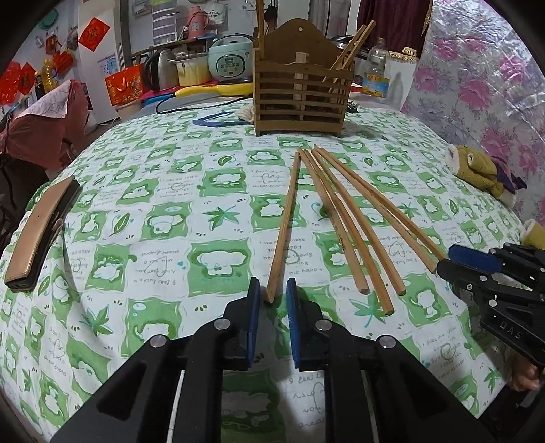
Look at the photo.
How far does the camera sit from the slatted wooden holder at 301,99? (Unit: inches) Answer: 10.3 in.
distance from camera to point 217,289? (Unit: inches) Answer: 4.9 in.
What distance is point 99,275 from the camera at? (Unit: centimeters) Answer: 12.0 cm.
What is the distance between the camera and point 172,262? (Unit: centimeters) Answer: 13.5 cm.
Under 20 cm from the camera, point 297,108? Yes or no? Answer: No.
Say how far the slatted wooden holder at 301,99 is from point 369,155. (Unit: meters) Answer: 0.128 m.
